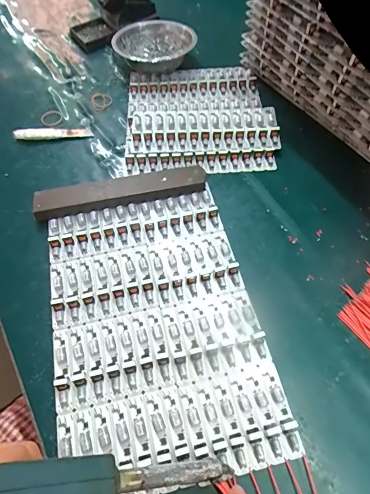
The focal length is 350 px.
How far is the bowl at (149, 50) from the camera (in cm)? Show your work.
Endpoints: (111, 42), (197, 42)
True size ≈ 13.5 cm
Size in pixels = 197 - 111 = 86 px
Distance from the camera = focal length × true size / size in pixels = 350 × 13.5 / 86 = 54.9 cm
